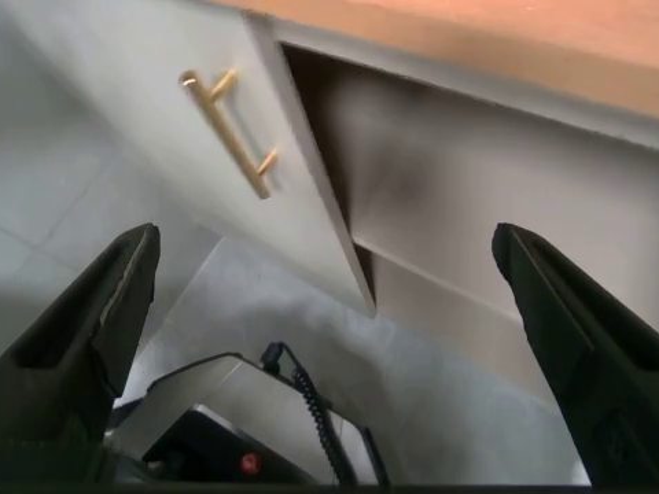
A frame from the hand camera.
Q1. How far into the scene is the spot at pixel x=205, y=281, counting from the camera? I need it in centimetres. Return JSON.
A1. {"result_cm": 105.2}

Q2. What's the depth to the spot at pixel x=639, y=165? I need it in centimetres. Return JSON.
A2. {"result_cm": 46.3}

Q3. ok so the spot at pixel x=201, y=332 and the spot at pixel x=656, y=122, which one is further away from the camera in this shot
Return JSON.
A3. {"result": "spot at pixel x=201, y=332"}

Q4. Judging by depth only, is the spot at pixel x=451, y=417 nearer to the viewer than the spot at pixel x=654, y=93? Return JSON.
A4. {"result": false}

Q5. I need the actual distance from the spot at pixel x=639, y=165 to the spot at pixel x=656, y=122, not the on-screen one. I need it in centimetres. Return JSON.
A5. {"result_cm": 32.9}

